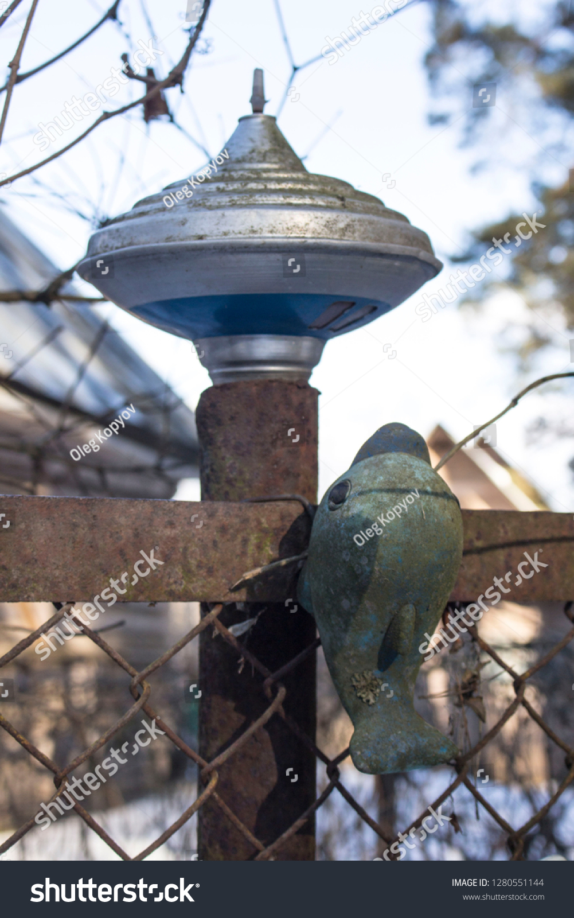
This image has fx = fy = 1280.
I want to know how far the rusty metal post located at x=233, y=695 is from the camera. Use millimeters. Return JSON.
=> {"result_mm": 700}
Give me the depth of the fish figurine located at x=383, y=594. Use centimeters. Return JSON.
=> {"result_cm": 62.2}
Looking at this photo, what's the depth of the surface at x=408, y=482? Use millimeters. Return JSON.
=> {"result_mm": 629}
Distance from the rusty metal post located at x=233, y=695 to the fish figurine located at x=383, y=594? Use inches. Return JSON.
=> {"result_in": 5.0}
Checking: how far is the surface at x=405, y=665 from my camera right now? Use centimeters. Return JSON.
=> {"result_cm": 64.1}
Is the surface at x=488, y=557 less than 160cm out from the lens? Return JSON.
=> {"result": true}
